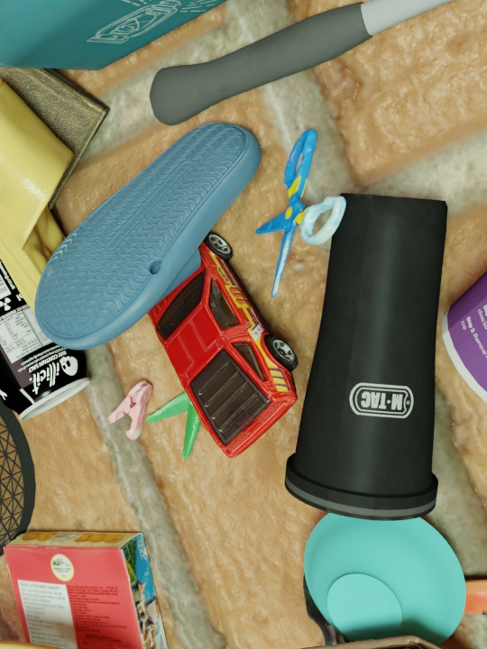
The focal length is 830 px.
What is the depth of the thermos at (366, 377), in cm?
56.7
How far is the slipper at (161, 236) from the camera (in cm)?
61.0
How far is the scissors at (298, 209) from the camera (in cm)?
58.3
